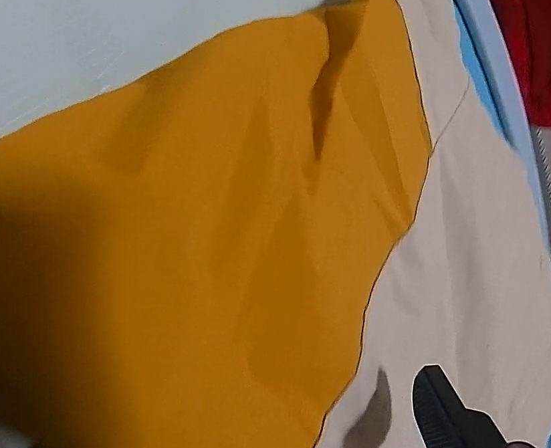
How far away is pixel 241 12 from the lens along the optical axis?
0.551 ft

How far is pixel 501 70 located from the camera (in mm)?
575

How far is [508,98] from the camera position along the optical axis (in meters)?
0.590

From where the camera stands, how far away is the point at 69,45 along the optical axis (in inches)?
4.29

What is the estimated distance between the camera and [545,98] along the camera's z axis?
0.639 meters

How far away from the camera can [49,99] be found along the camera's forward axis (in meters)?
0.104

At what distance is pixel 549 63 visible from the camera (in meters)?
0.596

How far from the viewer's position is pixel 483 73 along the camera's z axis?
56.4 cm

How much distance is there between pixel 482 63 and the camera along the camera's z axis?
55.4 cm
